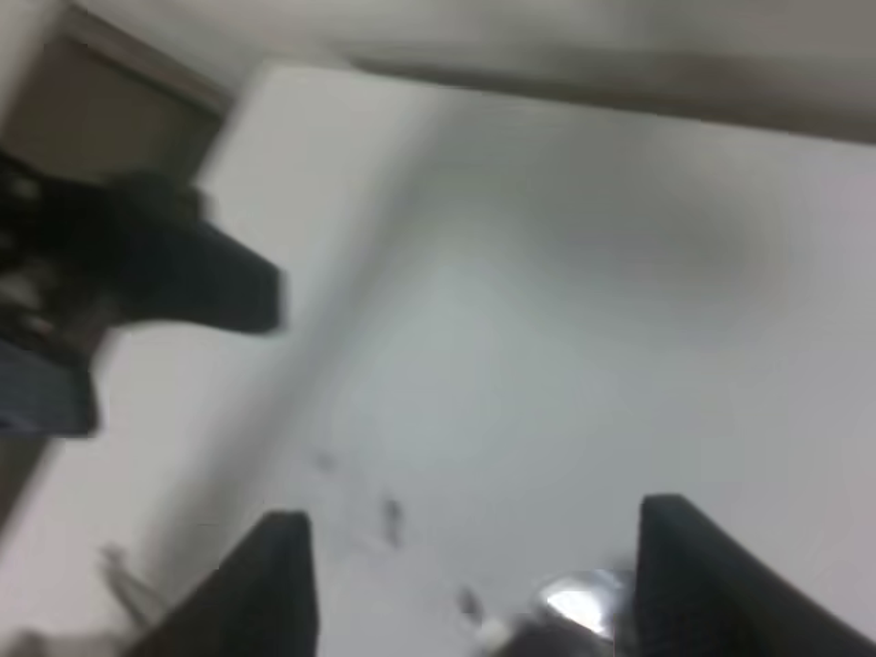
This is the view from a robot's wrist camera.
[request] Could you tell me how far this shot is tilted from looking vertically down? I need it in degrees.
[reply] Roughly 56 deg
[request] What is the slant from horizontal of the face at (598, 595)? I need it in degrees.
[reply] Roughly 32 deg
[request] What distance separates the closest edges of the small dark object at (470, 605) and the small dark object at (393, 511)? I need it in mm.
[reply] Roughly 48 mm
